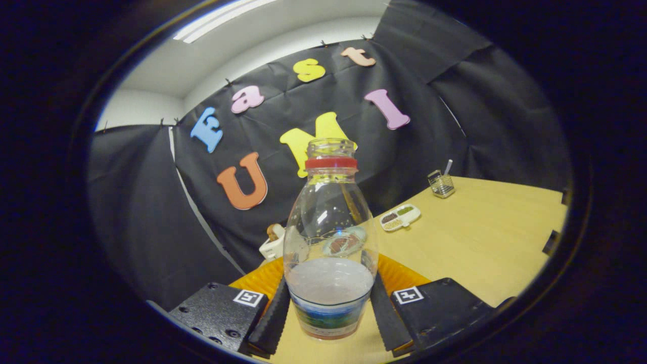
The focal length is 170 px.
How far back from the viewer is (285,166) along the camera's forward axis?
2.725ft

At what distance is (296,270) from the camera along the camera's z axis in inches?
3.08

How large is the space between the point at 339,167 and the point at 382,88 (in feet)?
3.386

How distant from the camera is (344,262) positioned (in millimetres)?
76

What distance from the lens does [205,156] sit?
845mm

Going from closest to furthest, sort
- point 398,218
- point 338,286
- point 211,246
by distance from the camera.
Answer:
point 338,286, point 398,218, point 211,246

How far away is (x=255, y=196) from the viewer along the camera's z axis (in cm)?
83.8

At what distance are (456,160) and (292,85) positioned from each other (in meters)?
1.148

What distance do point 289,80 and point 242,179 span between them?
0.771 m

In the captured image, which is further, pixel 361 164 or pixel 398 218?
pixel 361 164

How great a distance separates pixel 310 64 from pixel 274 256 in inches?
50.32

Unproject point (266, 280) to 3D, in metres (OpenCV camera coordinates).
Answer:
(-0.040, 0.068, 0.085)

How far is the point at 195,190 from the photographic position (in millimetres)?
811

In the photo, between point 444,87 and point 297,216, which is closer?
point 297,216

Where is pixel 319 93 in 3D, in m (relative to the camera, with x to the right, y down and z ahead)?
(-0.053, -0.640, 0.820)

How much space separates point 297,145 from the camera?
82.8cm

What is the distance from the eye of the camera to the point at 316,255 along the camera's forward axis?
76 millimetres

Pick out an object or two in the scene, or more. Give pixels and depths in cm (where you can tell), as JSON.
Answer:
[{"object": "small divided dish", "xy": [400, 217], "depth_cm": 60.1}, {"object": "wire holder", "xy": [441, 183]}, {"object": "desk", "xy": [480, 242]}, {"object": "bottle", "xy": [329, 242], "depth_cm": 7.6}]
